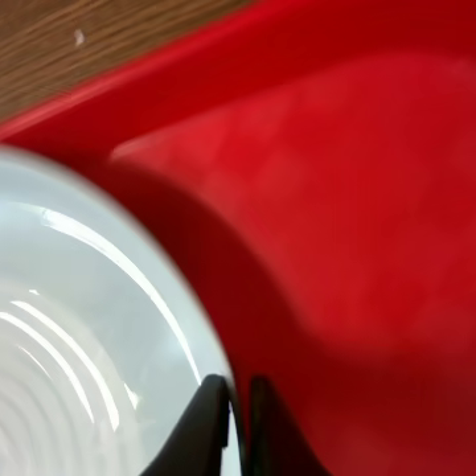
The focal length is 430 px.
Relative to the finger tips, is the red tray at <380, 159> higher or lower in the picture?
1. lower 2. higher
2
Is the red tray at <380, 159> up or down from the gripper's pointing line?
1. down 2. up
2
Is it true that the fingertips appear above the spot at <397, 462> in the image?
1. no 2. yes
2
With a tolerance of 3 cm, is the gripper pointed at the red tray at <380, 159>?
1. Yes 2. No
2
